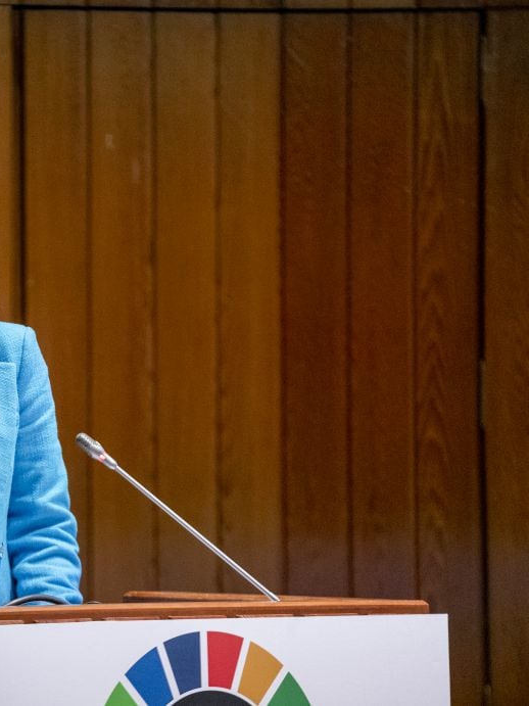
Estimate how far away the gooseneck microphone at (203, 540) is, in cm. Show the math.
Edges: (76, 434), (271, 600)
Actual size parallel to the image plane ≈ 34.5 cm
Apparent size = √((271 − 76)² + (600 − 434)²) = 256 px
Focal length ≈ 4190 px
Depth = focal length × actual size / apparent size = 4190 × 34.5 / 256 = 564.7 cm
